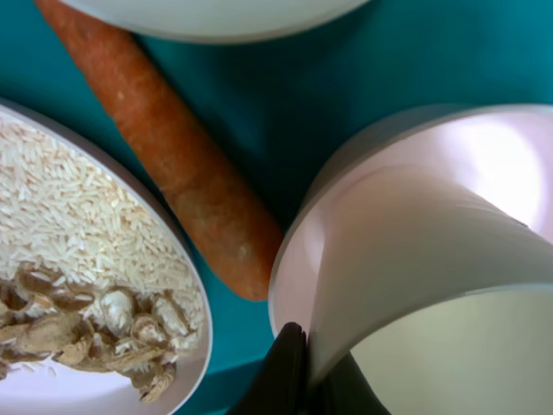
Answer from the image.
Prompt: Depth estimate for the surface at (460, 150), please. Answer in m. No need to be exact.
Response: roughly 0.12 m

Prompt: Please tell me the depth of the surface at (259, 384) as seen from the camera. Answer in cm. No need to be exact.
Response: roughly 6 cm

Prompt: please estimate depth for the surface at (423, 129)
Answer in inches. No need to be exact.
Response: roughly 5 in

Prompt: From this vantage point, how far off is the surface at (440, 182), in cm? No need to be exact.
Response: roughly 12 cm

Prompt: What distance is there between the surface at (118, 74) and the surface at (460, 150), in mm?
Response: roughly 113 mm

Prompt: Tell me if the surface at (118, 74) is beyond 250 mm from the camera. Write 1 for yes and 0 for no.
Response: 0

